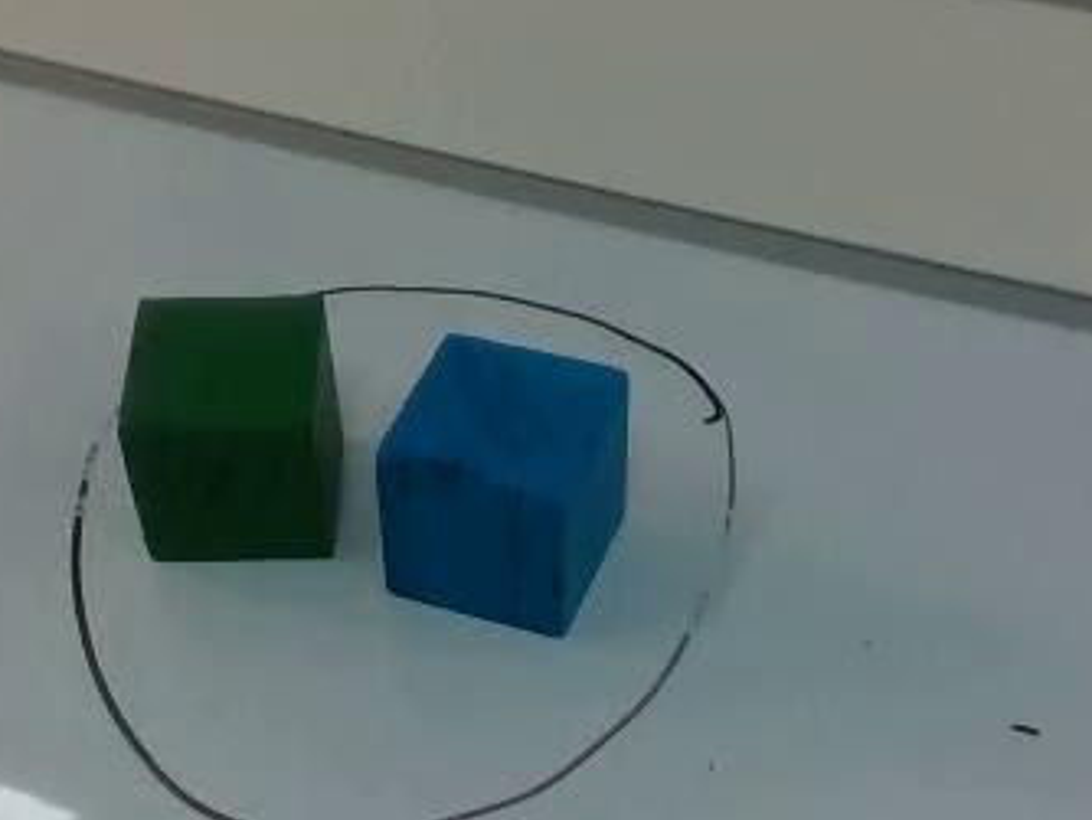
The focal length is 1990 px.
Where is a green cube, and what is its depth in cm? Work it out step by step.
Position in the image: (227, 419)
Edges: (226, 297), (234, 555)
Size in the image = √((234 − 226)² + (555 − 297)²) = 258 px
True size ≈ 6.7 cm
Depth = focal length × true size ÷ size in the image = 1990 × 6.7 ÷ 258 = 51.7 cm
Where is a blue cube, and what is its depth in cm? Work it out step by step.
Position in the image: (505, 459)
Edges: (468, 611), (533, 351)
Size in the image = √((533 − 468)² + (611 − 351)²) = 268 px
True size ≈ 6.7 cm
Depth = focal length × true size ÷ size in the image = 1990 × 6.7 ÷ 268 = 49.8 cm
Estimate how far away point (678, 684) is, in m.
0.50
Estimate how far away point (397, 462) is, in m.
0.48
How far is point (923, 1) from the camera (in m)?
0.71
